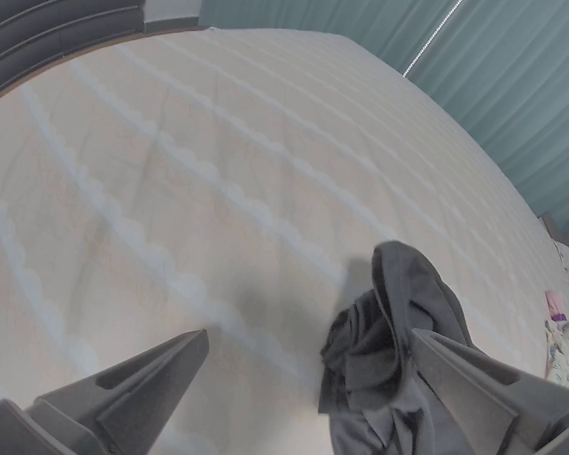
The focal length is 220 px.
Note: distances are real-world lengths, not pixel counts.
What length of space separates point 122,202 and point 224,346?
12.4 cm

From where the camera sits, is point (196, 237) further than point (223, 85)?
No

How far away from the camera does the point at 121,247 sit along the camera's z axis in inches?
5.03

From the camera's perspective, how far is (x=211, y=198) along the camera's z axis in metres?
0.167

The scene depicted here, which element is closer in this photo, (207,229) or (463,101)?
(207,229)

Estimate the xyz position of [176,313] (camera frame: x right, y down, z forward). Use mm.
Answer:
(-67, 52, 122)

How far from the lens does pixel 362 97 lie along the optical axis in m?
0.387

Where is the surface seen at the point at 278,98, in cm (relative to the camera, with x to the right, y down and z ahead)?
(-1.1, -17.8, 27.6)

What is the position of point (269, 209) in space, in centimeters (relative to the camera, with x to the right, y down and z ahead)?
(-1.3, -1.5, 17.9)

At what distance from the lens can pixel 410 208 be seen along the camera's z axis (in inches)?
9.81

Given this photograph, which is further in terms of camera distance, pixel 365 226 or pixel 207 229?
pixel 365 226

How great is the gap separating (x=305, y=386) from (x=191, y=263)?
110mm

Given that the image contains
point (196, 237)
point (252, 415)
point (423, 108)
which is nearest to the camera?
point (252, 415)

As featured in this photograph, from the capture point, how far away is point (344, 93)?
1.180 ft

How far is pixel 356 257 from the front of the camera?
0.605ft

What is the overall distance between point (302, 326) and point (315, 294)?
2.6 centimetres

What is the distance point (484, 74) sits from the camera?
0.701 m

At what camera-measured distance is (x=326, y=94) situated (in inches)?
13.10

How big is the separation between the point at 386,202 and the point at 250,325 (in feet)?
0.646

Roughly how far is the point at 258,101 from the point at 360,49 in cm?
80.0

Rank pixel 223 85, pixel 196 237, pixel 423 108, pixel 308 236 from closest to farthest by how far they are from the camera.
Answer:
pixel 196 237
pixel 308 236
pixel 223 85
pixel 423 108

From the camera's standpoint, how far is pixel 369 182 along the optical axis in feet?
0.794

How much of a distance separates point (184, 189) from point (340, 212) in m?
0.138
